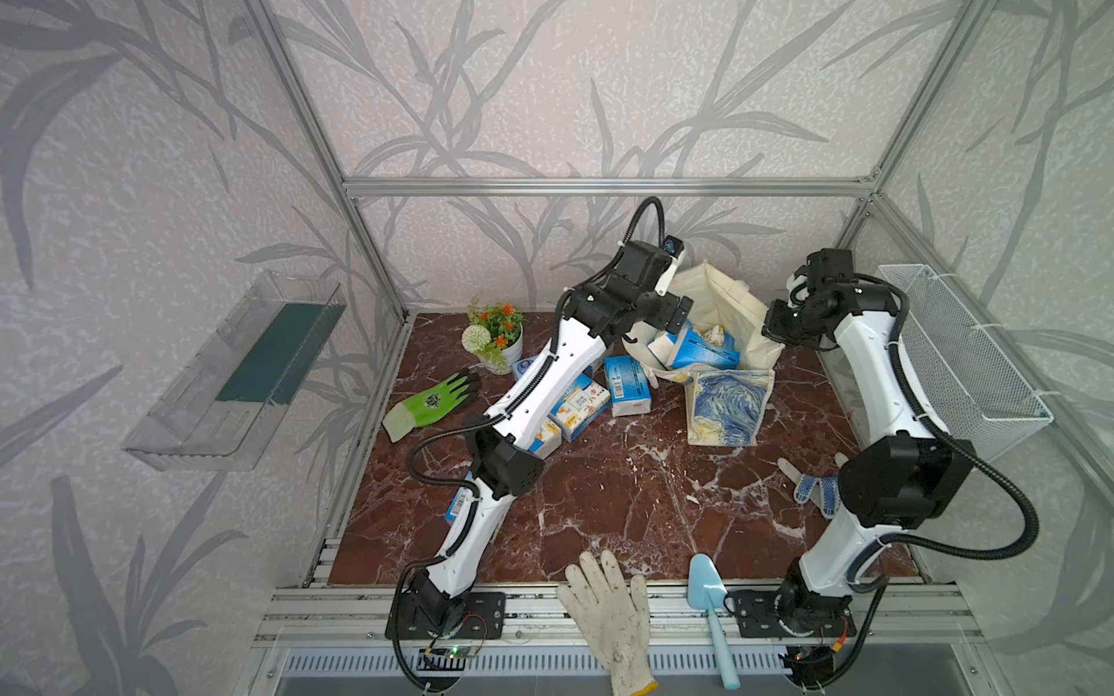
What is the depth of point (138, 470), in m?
0.547
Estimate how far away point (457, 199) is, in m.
1.007
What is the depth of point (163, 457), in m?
0.542
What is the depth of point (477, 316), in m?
1.008
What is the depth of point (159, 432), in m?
0.572
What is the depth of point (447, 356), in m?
1.134
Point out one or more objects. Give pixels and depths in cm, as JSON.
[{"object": "white ribbed flower pot", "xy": [501, 362], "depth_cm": 96.7}, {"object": "blue white upright tissue pack", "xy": [628, 384], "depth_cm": 97.8}, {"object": "artificial green flower plant", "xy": [489, 330], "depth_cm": 98.9}, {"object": "teal plastic trowel", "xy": [706, 592], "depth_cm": 77.4}, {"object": "white cotton glove", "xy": [617, 627], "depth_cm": 72.2}, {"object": "green black work glove", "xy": [461, 392], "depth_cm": 103.2}]
